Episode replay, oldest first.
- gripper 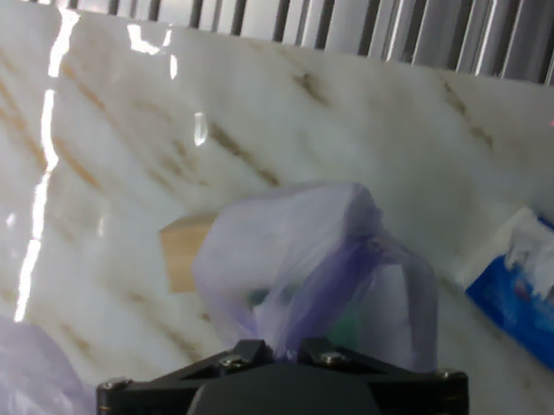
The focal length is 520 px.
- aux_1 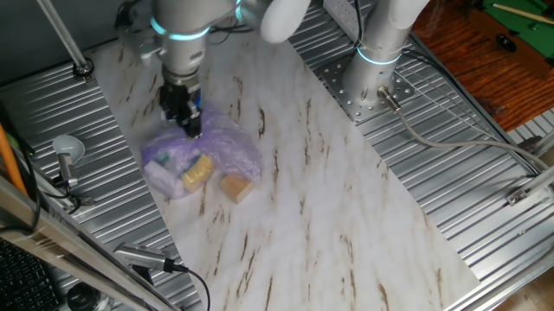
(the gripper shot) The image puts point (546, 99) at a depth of 45.4 centimetres.
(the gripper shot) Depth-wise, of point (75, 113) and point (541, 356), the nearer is point (541, 356).
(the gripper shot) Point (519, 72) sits 45.4 centimetres from the camera.
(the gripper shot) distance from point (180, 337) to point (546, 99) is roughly 41.5 centimetres
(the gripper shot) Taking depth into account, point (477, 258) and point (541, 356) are 9.7 centimetres apart.
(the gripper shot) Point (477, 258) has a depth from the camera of 47.8 centimetres.
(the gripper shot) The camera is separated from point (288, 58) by 47.9 centimetres.
